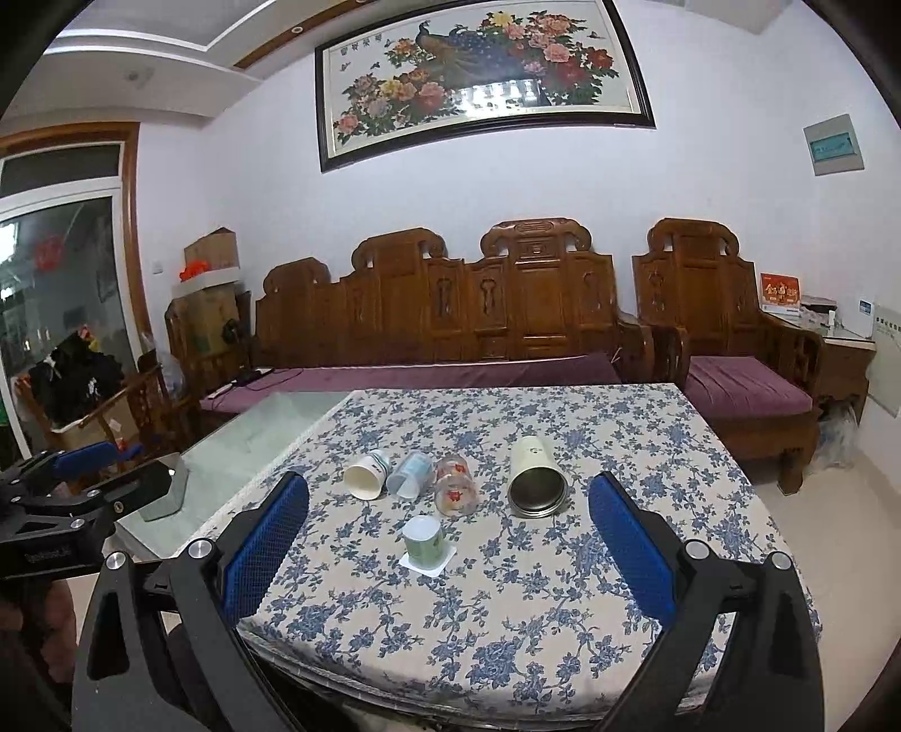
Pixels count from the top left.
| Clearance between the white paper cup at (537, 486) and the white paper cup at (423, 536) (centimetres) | 11.8 |
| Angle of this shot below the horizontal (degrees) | 18 |
